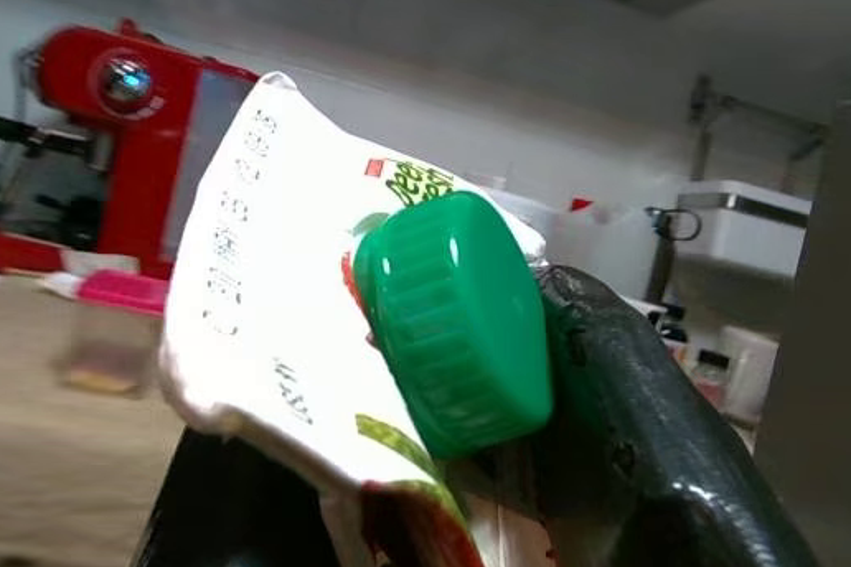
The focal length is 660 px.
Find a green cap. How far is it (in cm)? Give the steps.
Location: (444, 281)
Opposite edges: (415, 206), (505, 439)
Size in pixels = √((505 − 415)² + (439 − 206)²) = 250 px
Physical size ≈ 2.6 cm
Depth = focal length × physical size / size in pixels = 660 × 2.6 / 250 = 6.9 cm
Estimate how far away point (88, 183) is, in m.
0.881
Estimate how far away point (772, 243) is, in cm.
97.2
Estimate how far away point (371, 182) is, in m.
0.094
